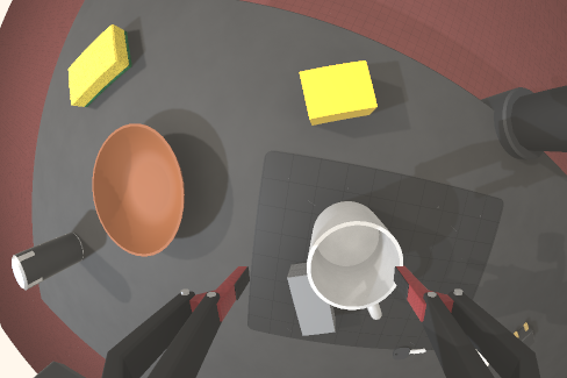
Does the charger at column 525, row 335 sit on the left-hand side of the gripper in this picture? No
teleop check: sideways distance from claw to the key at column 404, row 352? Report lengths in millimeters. right: 117
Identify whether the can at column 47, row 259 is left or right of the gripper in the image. left
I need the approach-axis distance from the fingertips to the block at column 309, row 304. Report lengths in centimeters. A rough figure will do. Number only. 9
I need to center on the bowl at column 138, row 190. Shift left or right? left
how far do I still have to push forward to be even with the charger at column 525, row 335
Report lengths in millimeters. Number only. 100
